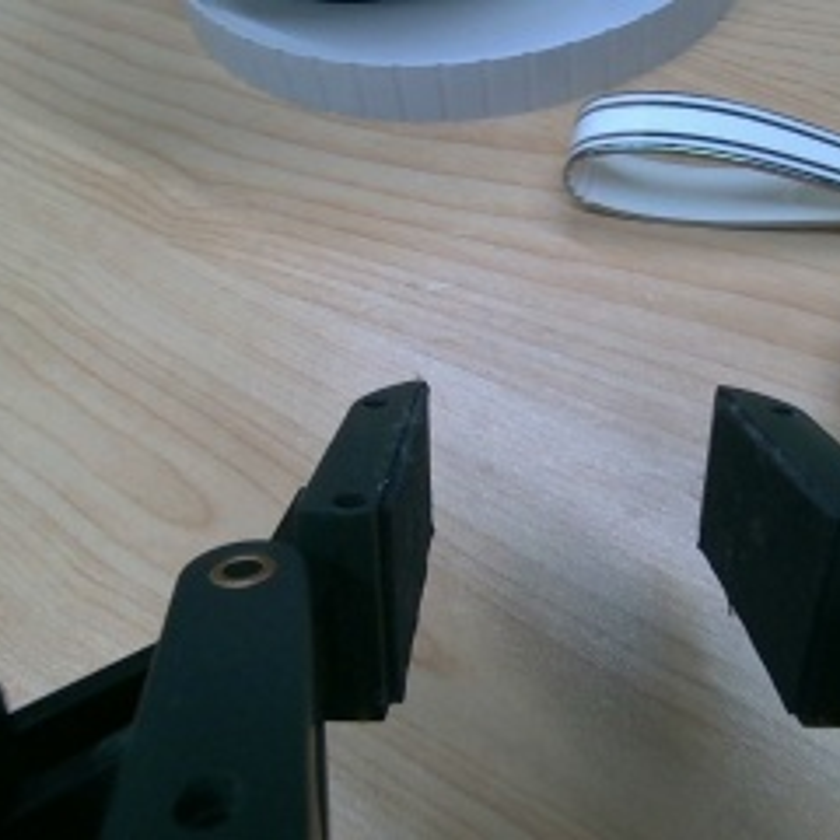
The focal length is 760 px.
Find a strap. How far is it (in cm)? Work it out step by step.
Position in the image: (680, 159)
Endpoints: (749, 224), (759, 109)
Size in pixels = sqrt((759 - 749)^2 + (224 - 109)^2) = 115 px
Physical size ≈ 2.2 cm
Distance = focal length * physical size / size in pixels = 760 * 2.2 / 115 = 14.5 cm
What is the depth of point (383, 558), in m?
0.074
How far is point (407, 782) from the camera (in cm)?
11.2
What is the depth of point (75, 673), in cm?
12.3
